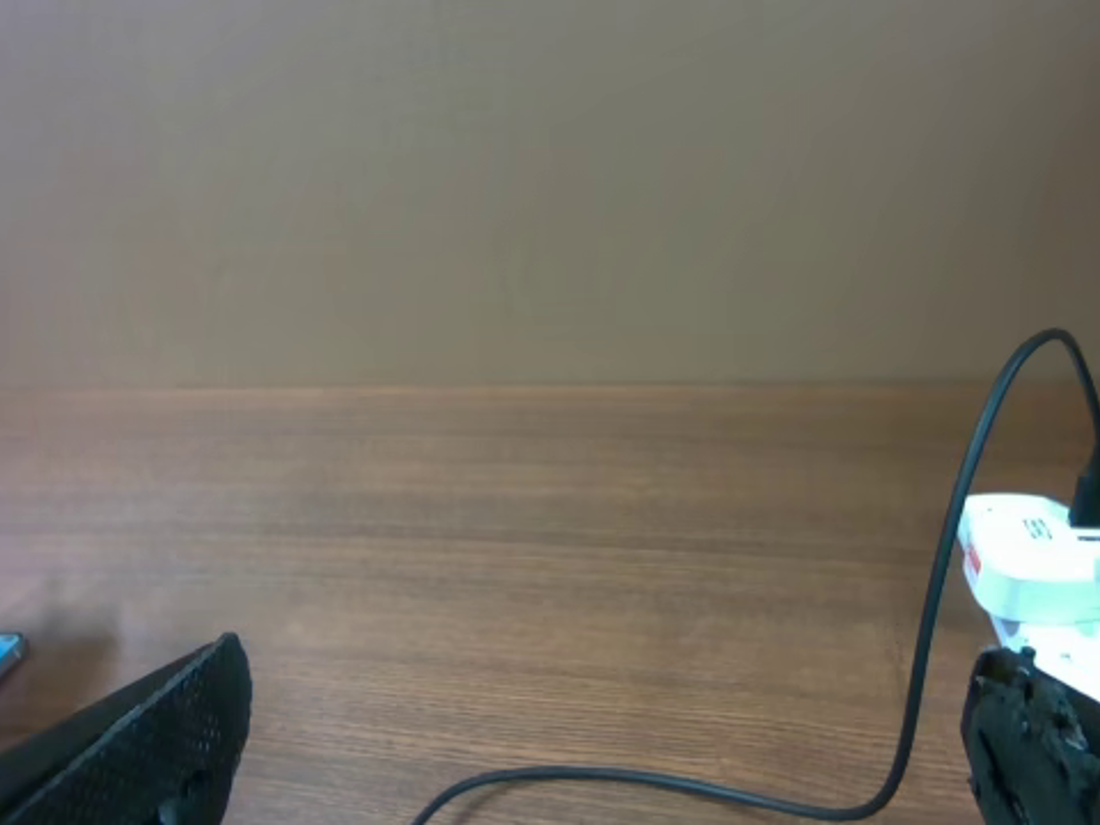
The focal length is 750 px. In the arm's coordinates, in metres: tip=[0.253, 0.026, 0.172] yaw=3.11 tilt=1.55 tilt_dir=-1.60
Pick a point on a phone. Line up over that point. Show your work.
Phone: at (3, 645)
Where the gripper would land: below the picture
Error right in the picture ≈ -0.326 m
Error up in the picture ≈ 0.214 m
Picture right, in the arm's axes = (cos(yaw), sin(yaw)) = (cos(3.11), sin(3.11)) = (-1.000, 0.032)
Picture up, in the arm's axes = (-sin(yaw), cos(yaw)) = (-0.032, -1.000)
Move = error right × picture right + error up × picture up = -0.326 × (-1.000, 0.032) + 0.214 × (-0.032, -1.000) = (0.319, -0.224) m
New position = tip + move = (0.253, 0.026) + (0.319, -0.224) = (0.572, -0.198) m
Distance to move = √(0.319² + (-0.224)²) = 0.390 m
Already lined up (within 0.02 m)? 0.390 ≥ 0.02, so no
